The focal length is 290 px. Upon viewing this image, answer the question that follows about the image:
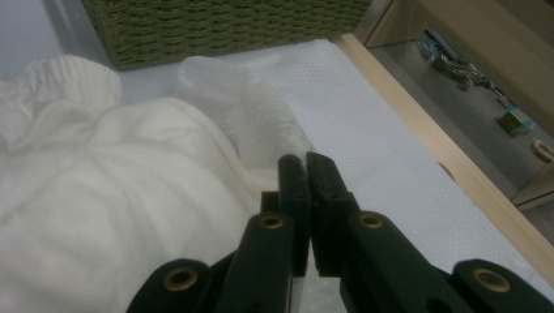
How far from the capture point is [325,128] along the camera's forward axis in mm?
333

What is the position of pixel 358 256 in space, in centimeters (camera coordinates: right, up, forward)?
(1.8, -2.2, 6.3)

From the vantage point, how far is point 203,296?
5.2 centimetres

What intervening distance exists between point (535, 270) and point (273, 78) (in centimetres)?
36.5

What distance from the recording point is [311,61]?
15.23 inches

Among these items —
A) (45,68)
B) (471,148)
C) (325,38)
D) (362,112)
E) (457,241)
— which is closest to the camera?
(45,68)

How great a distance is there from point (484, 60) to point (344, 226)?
1449 millimetres

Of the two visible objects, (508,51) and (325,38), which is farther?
(508,51)

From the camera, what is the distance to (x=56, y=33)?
297 millimetres

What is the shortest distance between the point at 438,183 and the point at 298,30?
267 millimetres

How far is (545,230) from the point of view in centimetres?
134.6

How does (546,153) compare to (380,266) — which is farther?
(546,153)

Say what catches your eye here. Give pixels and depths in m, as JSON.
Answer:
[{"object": "basket", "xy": [222, 26], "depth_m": 0.321}]

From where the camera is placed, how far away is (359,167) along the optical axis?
316 mm

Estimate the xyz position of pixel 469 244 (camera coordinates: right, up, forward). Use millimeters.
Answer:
(208, -95, 304)

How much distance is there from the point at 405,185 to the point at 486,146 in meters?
1.631

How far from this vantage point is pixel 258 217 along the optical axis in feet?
0.240

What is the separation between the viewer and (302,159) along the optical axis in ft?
0.374
